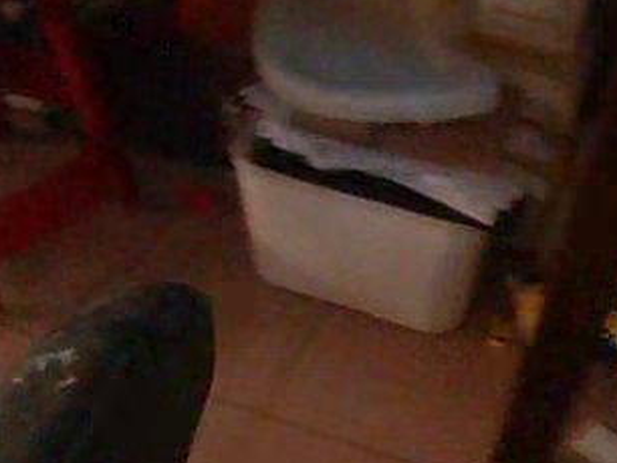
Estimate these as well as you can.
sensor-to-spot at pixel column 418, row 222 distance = 90.9 centimeters
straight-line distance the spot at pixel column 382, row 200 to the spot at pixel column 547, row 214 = 18.8 centimeters
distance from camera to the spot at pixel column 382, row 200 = 91.4 centimeters
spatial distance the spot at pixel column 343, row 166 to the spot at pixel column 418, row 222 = 10.3 centimeters
